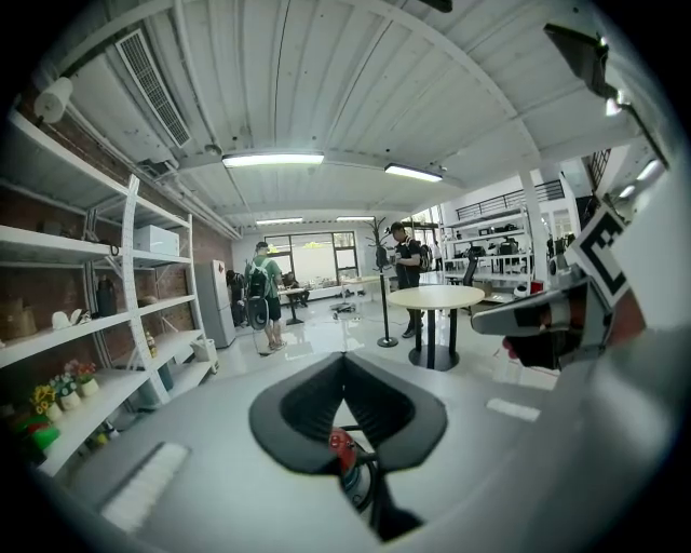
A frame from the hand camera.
distance between the surface at (x=371, y=326) and the surface at (x=363, y=127) (cm) = 302
line length the surface at (x=402, y=248) to the surface at (x=267, y=315) (cm) = 200
closest between the surface at (x=293, y=201) and the surface at (x=371, y=326) = surface at (x=371, y=326)
d_depth(the surface at (x=221, y=199), the surface at (x=267, y=315)) (cm) = 74
the surface at (x=363, y=127) depth value (cm) = 164
range to the surface at (x=368, y=143) (cm) = 194
depth of the surface at (x=402, y=248) (cm) = 202
